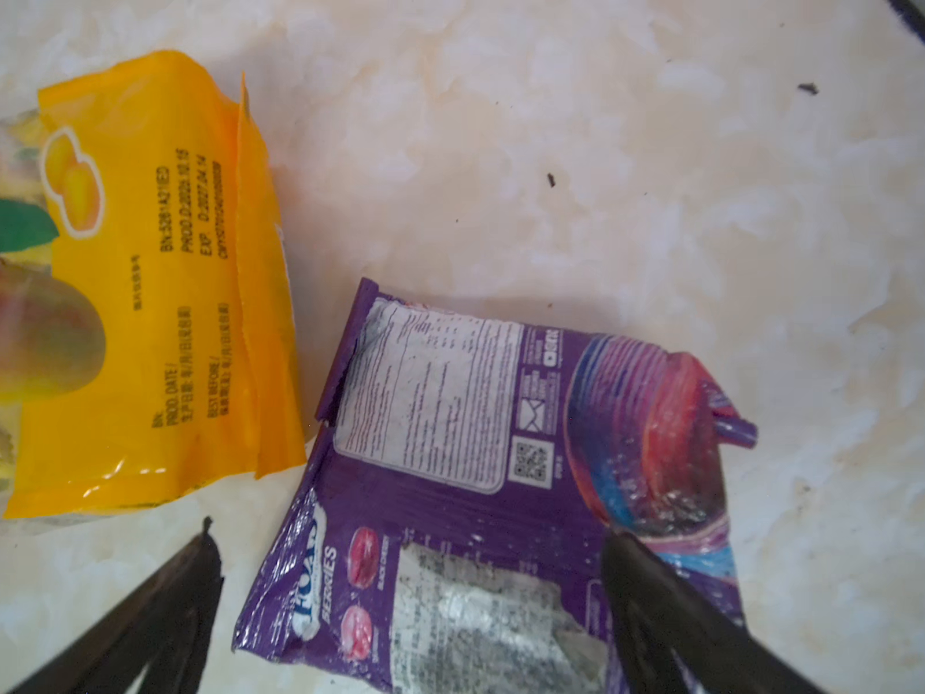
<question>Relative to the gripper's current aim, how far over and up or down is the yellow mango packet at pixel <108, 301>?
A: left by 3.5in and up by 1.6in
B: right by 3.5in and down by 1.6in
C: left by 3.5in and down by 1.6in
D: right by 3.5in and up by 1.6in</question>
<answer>A</answer>
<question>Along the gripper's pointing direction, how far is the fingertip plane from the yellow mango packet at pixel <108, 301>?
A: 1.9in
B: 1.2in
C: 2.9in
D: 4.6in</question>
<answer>A</answer>
